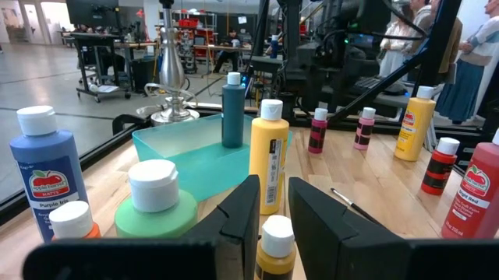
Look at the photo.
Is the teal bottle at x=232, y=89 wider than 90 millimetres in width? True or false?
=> false
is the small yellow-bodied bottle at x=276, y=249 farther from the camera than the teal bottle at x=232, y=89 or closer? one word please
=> closer
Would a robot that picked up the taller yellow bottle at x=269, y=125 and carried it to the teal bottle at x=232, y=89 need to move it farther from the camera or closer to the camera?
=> farther
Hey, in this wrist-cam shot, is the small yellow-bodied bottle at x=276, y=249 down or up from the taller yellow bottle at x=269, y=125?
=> down
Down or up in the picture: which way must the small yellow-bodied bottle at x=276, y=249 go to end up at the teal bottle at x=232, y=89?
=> up
